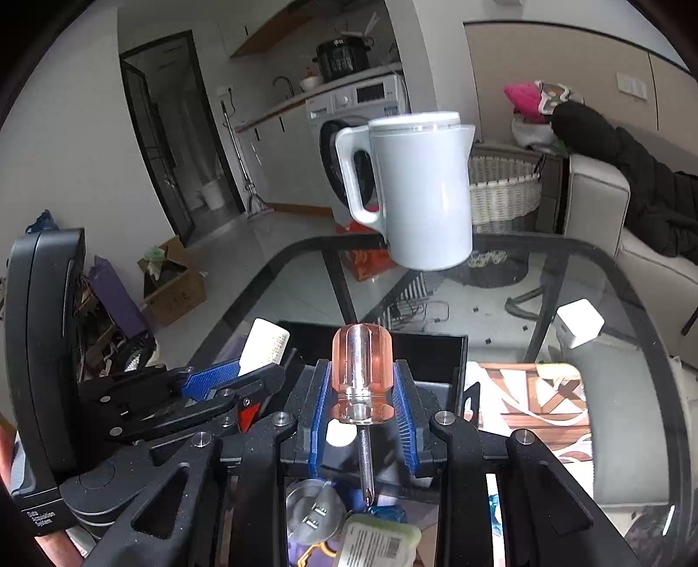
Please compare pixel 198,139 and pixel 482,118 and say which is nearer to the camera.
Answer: Looks like pixel 482,118.
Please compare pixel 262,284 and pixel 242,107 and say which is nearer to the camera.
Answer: Looks like pixel 262,284.
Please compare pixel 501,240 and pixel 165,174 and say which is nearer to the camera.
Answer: Looks like pixel 501,240.
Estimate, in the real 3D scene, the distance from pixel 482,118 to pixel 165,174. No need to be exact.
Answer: 2.7 meters or so.
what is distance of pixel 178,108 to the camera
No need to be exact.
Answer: It's roughly 1.8 meters from the lens.
